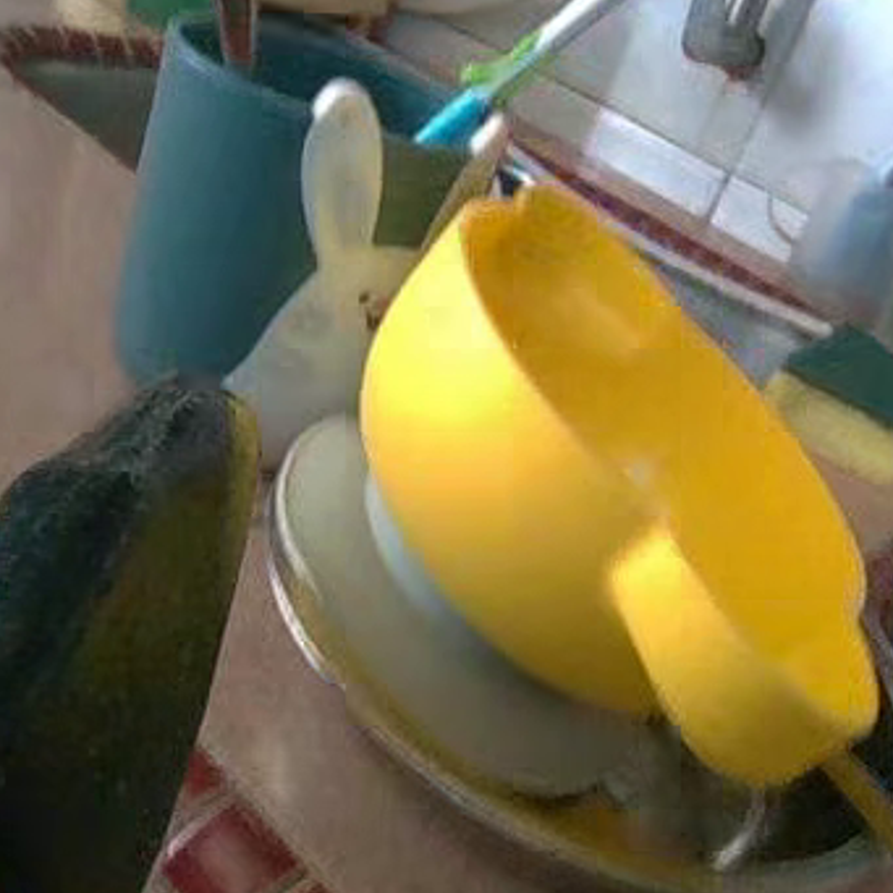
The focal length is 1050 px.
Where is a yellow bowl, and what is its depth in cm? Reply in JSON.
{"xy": [598, 488], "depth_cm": 16.4}
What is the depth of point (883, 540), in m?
0.382
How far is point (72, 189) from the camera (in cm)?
38.8
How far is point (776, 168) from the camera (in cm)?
70.4
